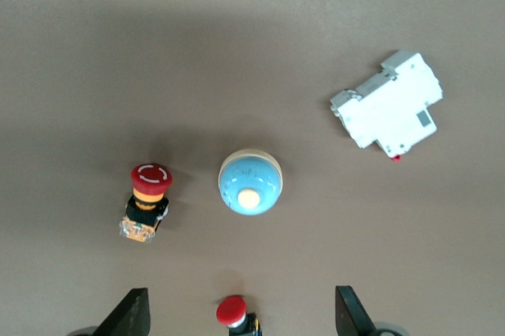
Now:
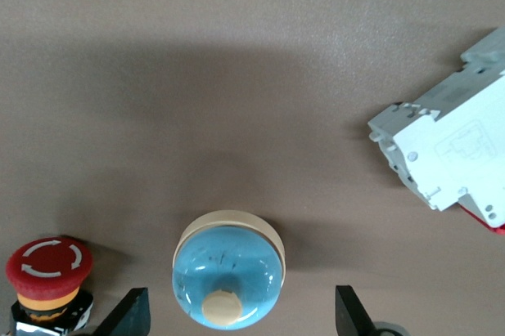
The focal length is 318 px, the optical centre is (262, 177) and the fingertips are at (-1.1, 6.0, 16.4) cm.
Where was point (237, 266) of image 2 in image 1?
[257, 176]
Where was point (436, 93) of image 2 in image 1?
[366, 85]
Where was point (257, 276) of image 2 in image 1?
[267, 183]
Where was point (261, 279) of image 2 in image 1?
[270, 184]
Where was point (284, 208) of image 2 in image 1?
[282, 148]
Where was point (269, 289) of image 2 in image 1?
[274, 190]
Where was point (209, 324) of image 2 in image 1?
[240, 209]
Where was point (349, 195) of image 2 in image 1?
[319, 141]
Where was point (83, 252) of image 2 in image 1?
[166, 172]
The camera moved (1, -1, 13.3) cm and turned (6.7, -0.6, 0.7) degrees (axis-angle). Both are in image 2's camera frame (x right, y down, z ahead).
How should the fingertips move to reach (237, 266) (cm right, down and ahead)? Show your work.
In image 1: (257, 176)
Lens distortion: small
With the camera's turn undone = (257, 176) rotated by (-6.7, 0.6, -0.7) degrees = (261, 213)
Shift in y = 213 − 266 = -53 px
Pixels from centre = 213 − 177 = 36 px
Depth = (focal length × move down − pixels from centre × move ahead) ÷ shift = (318 × (-1) − 36 × 13.3) ÷ (-53) = (-318 − 478.8) ÷ (-53) = -796.8 ÷ (-53) = 15.0 cm
Right of the camera = (x − centre x) × depth ÷ focal length = (237 − 262) × 15.0 ÷ 318 = -1.2 cm
Down from the camera = (y − centre y) × depth ÷ focal length = (266 − 177) × 15.0 ÷ 318 = 4.2 cm
Offset = (right, down, depth) − fingertips = (-1.2, 4.2, 15.0) − (-1.1, 6.0, 16.4) = (-0.1, -1.8, -1.4) cm
Between the fingers? no
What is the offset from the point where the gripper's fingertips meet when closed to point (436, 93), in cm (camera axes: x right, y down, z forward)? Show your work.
In image 1: (366, 85)
Lens distortion: small
With the camera's turn undone = (366, 85) rotated by (-6.7, 0.6, -0.7) degrees = (366, 123)
Shift in x = 366 − 436 = -70 px
Pixels from centre = 366 − 262 = 104 px
Depth = (focal length × move right − pixels from centre × move ahead) ÷ shift = (318 × 1 − 104 × 13.3) ÷ (-70) = (318 − 1383.2) ÷ (-70) = -1065.2 ÷ (-70) = 15.2 cm
Right of the camera = (x − centre x) × depth ÷ focal length = (436 − 262) × 15.2 ÷ 318 = 8.3 cm
Down from the camera = (y − centre y) × depth ÷ focal length = (93 − 177) × 15.2 ÷ 318 = -4.0 cm
Offset = (right, down, depth) − fingertips = (8.3, -4.0, 15.2) − (-1.1, 6.0, 16.4) = (9.4, -10.0, -1.2) cm
Between the fingers? no
